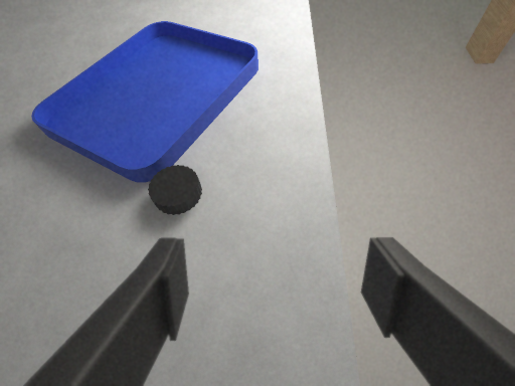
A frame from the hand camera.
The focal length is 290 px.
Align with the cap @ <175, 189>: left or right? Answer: left
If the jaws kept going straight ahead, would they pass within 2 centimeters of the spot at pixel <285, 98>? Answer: nope
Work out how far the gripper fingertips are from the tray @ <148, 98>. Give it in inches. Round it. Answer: 16 inches
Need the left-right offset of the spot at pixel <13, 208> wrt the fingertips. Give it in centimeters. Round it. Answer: left by 29 centimeters
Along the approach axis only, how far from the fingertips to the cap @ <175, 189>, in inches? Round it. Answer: 9 inches
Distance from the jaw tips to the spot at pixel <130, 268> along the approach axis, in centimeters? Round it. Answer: 16 centimeters
